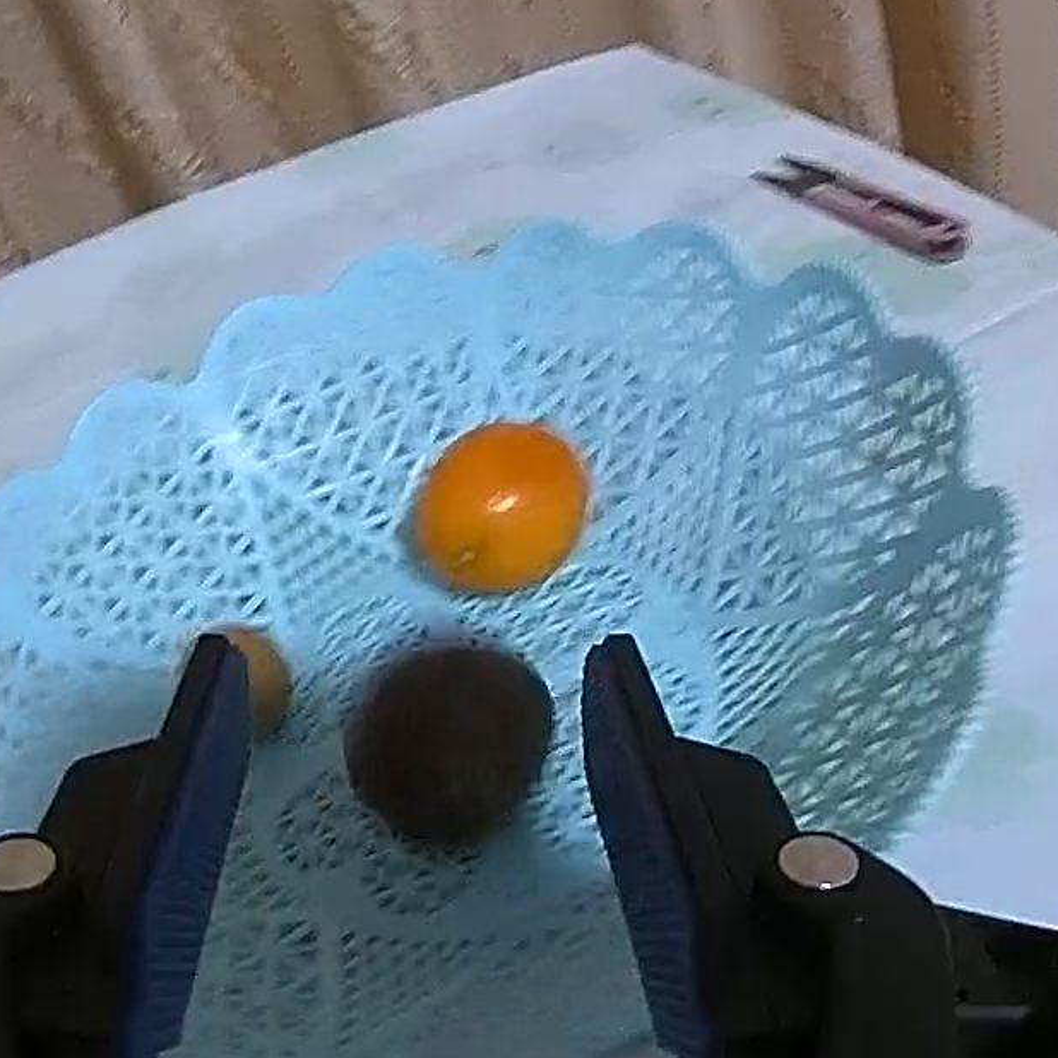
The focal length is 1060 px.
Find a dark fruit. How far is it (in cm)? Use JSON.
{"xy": [451, 737], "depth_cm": 17.6}
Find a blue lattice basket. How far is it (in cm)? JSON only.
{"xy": [793, 545], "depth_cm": 20.2}
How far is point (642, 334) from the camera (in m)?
0.25
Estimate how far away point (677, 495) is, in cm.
23.3
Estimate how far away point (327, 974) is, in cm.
16.4
